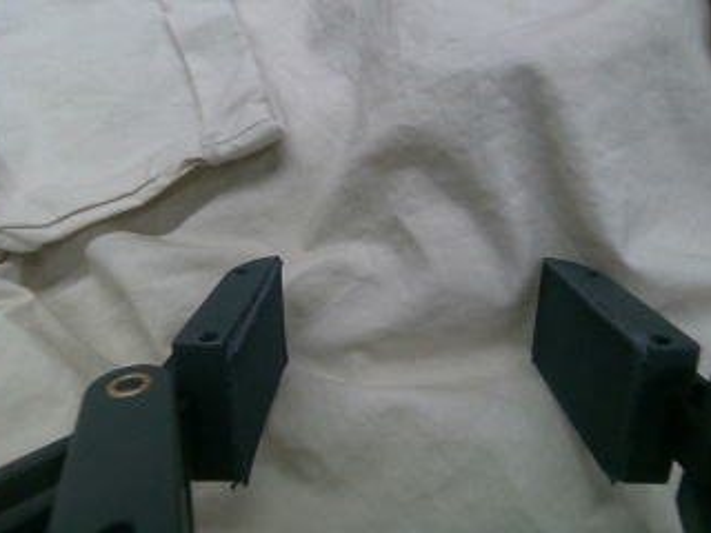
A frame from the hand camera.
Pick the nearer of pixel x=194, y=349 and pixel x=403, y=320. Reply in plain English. For pixel x=194, y=349 versus pixel x=403, y=320, closer to the camera is pixel x=194, y=349.
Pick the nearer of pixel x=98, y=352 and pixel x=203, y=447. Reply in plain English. For pixel x=98, y=352 versus pixel x=203, y=447, closer to the camera is pixel x=203, y=447.
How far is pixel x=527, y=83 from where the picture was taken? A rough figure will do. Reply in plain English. Pixel x=527, y=83 has a depth from the camera of 10 centimetres.
